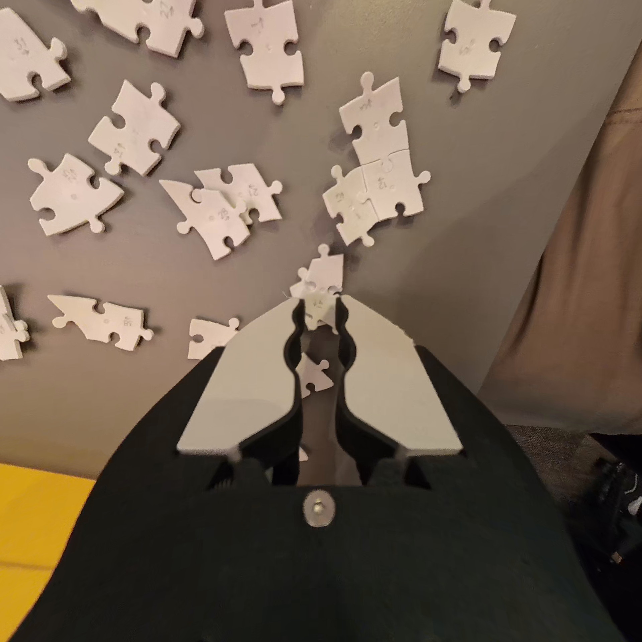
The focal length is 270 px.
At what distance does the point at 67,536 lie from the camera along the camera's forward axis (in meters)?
0.13

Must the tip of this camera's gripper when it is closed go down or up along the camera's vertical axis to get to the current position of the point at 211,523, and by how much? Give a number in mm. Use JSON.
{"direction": "down", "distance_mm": 46}

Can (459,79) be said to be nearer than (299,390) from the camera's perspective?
No

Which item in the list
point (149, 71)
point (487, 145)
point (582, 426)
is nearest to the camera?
point (149, 71)

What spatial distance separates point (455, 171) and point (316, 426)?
0.17 meters

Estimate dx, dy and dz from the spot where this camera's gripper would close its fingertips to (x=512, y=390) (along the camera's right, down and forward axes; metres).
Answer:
(0.153, 0.066, 0.072)

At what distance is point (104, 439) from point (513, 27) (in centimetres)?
30.2

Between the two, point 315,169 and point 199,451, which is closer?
point 199,451

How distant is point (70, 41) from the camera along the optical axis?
0.355 feet

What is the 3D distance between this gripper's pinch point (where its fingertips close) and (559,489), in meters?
1.74

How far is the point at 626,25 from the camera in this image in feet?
0.43

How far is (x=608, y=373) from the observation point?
20.2cm

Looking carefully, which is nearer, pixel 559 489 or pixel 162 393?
pixel 162 393

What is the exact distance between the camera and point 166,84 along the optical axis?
0.12 metres

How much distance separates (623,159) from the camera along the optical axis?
0.17 m

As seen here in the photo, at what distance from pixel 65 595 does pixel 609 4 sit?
0.27m

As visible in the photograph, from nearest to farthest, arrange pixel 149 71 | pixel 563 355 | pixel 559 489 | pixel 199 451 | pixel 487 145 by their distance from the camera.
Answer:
pixel 199 451 → pixel 149 71 → pixel 487 145 → pixel 563 355 → pixel 559 489

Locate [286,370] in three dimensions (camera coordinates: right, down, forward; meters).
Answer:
(-0.011, 0.015, 0.083)

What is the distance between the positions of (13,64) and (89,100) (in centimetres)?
2.6

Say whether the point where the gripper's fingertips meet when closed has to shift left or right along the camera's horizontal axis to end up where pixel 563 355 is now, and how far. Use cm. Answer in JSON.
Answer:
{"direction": "right", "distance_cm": 17.9}

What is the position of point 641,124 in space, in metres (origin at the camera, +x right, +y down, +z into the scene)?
(0.195, -0.120, 0.164)

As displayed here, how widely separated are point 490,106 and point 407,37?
52mm

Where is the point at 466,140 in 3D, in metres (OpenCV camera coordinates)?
(0.074, -0.092, 0.137)

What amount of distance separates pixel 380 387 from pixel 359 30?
0.15m

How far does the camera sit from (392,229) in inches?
5.73

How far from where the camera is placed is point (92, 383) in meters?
0.15

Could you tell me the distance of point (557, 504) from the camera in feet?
4.15
